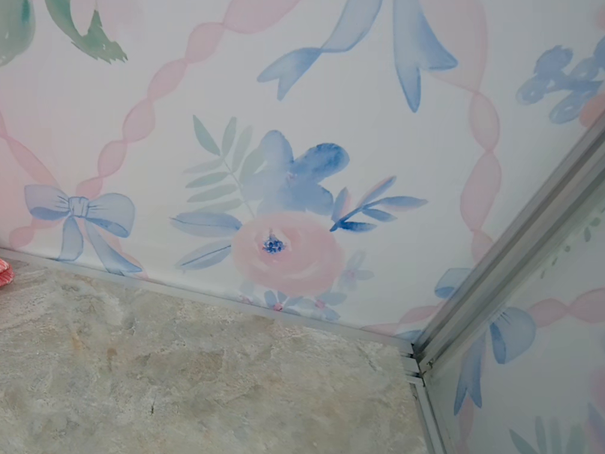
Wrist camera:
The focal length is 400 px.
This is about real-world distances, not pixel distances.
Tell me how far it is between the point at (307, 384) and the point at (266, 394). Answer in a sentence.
Going straight from the point at (307, 384) to the point at (266, 394) covers 5.5 cm.

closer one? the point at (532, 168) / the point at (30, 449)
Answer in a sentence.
The nearer to the camera, of the point at (532, 168) and the point at (30, 449), is the point at (30, 449).

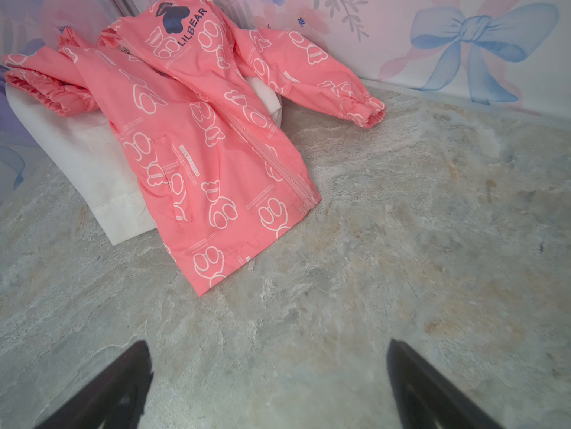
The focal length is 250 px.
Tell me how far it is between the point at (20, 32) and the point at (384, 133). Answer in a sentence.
Going straight from the point at (20, 32) to the point at (384, 133) covers 68.0 cm.

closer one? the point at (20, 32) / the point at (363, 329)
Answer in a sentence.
The nearer to the camera, of the point at (20, 32) and the point at (363, 329), is the point at (363, 329).

